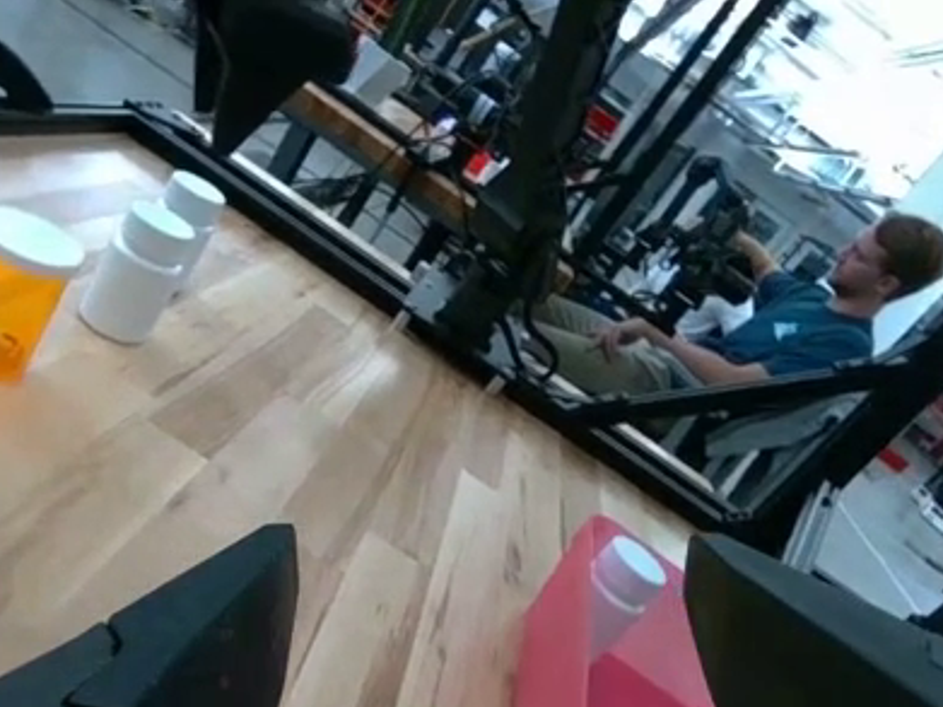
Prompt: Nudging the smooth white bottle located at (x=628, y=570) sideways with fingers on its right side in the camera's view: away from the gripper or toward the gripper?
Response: toward the gripper

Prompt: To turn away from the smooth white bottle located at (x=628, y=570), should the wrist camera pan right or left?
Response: left

